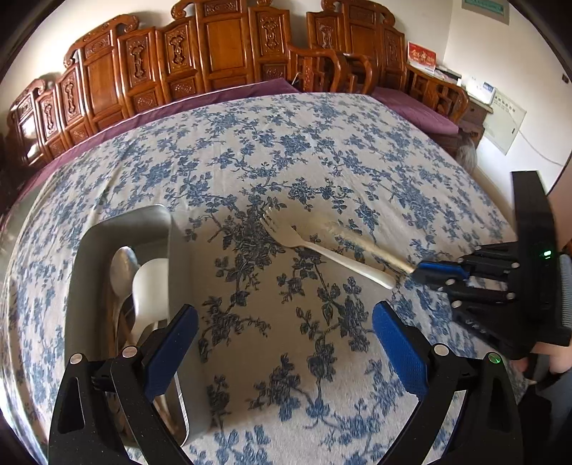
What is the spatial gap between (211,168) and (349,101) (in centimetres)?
44.6

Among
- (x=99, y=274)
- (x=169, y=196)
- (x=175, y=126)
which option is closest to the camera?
(x=99, y=274)

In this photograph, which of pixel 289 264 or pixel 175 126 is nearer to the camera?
pixel 289 264

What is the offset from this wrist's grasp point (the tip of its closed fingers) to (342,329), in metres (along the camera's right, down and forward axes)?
(0.049, 0.040, 0.046)

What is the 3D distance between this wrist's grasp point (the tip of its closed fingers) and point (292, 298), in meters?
0.06

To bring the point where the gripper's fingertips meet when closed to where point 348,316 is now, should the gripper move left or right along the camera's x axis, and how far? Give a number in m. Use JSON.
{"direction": "right", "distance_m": 0.056}

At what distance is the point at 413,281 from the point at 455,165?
344 mm

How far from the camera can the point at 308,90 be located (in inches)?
31.40

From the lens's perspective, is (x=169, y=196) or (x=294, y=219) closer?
(x=294, y=219)

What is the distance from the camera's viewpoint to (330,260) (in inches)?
8.48

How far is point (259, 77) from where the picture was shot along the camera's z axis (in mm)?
913

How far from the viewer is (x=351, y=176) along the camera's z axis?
29.3 centimetres

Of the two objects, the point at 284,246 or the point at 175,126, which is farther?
the point at 175,126

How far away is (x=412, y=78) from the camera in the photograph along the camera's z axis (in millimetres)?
956

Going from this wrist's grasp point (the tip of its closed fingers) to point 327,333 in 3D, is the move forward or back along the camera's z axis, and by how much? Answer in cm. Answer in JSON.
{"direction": "forward", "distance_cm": 4.4}

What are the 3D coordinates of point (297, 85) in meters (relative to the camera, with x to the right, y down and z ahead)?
(0.058, -0.760, 0.859)

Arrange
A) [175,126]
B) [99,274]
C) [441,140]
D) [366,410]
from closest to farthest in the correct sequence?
[366,410], [99,274], [175,126], [441,140]

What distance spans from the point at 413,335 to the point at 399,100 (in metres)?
1.19

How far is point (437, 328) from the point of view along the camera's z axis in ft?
0.56

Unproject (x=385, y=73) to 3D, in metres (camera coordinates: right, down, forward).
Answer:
(0.643, -1.094, 0.989)

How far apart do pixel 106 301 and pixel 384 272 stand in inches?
11.68

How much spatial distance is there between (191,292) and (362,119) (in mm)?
483

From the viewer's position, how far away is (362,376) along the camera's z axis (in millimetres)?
151

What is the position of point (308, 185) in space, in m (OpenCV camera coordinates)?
(0.030, -0.076, 0.278)

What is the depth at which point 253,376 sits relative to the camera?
0.501ft

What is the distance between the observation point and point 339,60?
1.675 feet

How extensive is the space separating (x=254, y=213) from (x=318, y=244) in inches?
3.24
